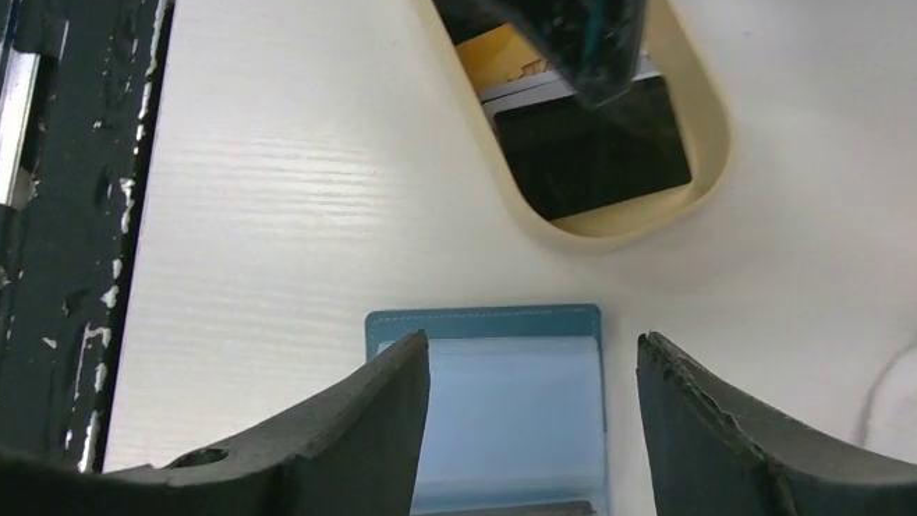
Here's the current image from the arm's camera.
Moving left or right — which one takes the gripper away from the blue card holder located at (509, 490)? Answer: Right
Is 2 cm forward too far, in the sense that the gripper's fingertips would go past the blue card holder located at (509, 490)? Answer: Yes
